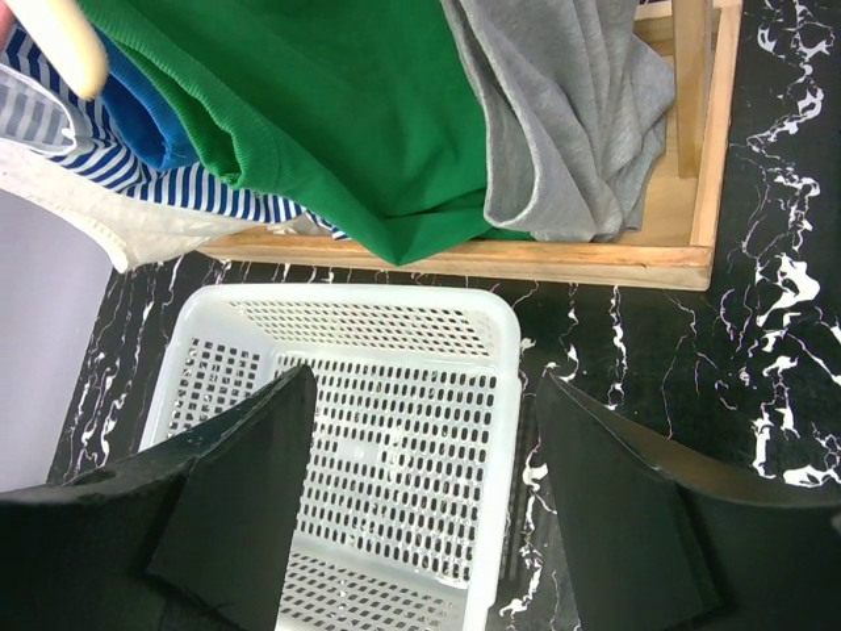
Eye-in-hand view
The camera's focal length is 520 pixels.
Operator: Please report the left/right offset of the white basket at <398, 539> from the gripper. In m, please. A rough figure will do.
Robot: For the white basket at <398, 539>: 0.02 metres left.
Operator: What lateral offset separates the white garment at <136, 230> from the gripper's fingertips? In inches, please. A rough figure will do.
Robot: Around 10 inches left.
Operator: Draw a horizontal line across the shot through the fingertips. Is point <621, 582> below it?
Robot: Yes.
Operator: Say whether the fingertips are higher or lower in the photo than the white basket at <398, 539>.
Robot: In the photo, the fingertips appear higher than the white basket at <398, 539>.
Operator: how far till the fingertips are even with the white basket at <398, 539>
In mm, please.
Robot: 63 millimetres ahead.
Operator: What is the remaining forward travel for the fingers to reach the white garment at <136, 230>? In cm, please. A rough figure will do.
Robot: Approximately 27 centimetres.
